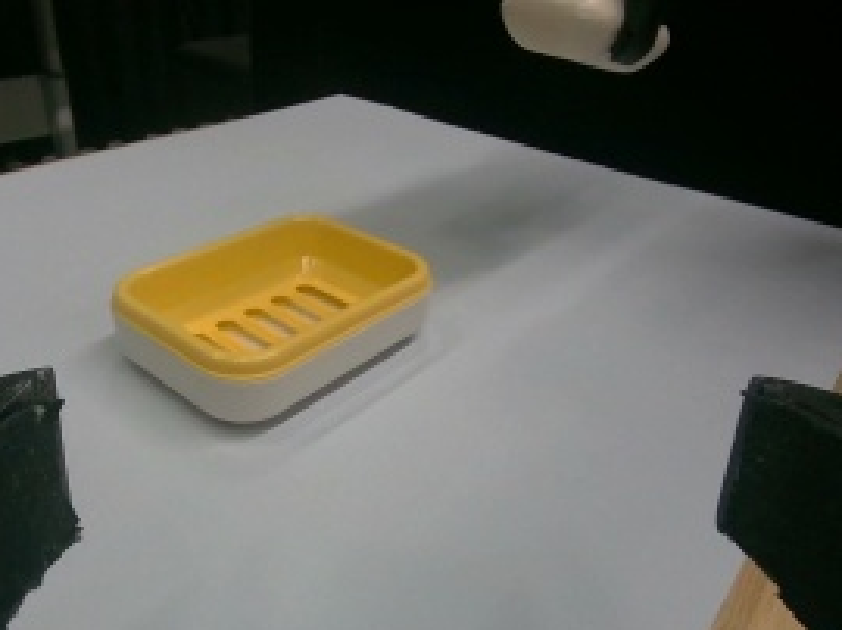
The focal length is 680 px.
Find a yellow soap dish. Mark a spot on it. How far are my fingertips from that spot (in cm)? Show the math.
Where the fingertips would meet: at (388, 419), depth ≈ 11.4 cm
Yellow soap dish: at (254, 319), depth ≈ 32.3 cm
Ahead = object depth − fingertip depth = 32.3 − 11.4 = 20.9 cm
Right of the fingertips ≈ -4.6 cm
Down from the fingertips ≈ -3.4 cm
Straight-line distance = √(ahead² + right² + down²) = √(20.9² + (-4.6)² + (-3.4)²) = 21.7 cm
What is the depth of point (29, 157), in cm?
191.9
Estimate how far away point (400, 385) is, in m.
0.30
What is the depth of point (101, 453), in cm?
25.7
